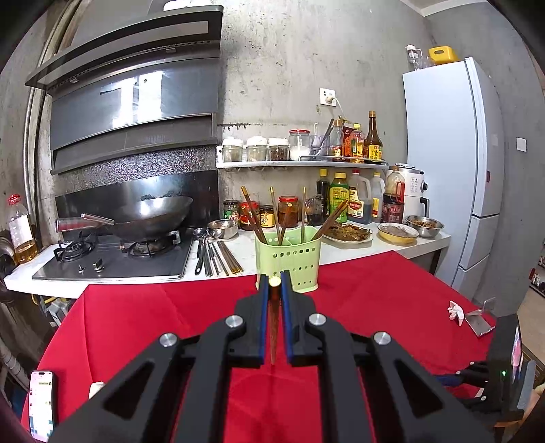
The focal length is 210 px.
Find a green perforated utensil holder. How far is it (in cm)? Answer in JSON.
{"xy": [299, 257], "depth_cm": 43.9}
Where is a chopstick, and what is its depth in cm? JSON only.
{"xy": [343, 205], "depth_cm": 38.5}
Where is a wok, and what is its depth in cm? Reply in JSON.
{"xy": [144, 220], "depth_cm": 51.5}
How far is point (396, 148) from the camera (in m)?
1.020
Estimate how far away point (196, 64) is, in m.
0.618
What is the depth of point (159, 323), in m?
0.353
